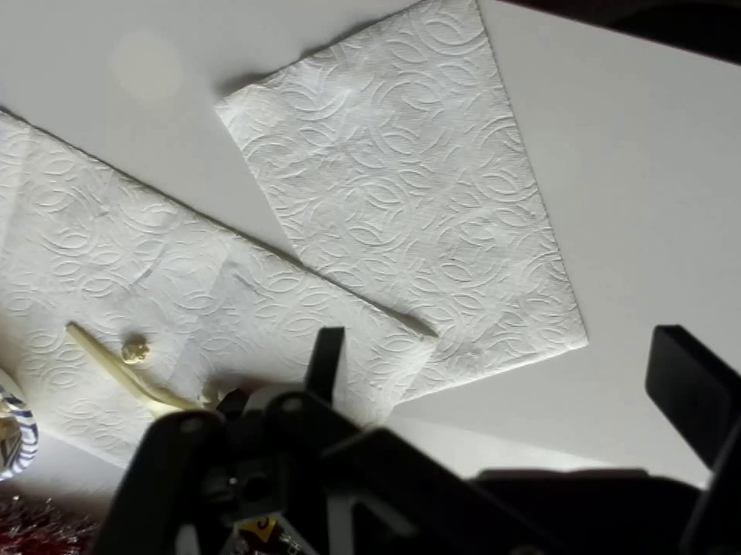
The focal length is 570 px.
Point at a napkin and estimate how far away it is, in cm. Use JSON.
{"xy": [374, 132], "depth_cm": 39.2}
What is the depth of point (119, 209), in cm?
42.8
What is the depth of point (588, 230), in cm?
41.6
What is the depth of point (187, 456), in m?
0.10
